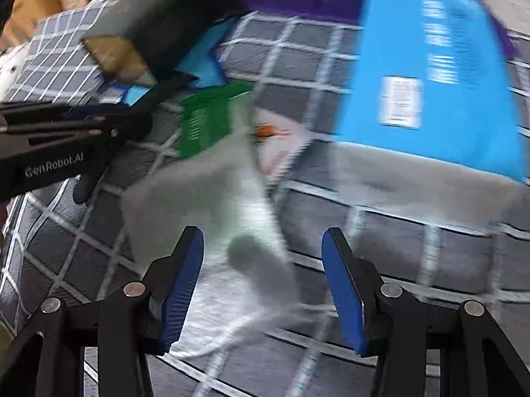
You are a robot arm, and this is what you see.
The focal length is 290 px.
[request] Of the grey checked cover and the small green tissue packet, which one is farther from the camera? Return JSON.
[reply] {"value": "small green tissue packet"}
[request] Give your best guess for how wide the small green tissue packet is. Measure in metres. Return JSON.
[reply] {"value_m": 0.052}
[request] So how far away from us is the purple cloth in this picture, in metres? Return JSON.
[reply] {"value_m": 0.220}
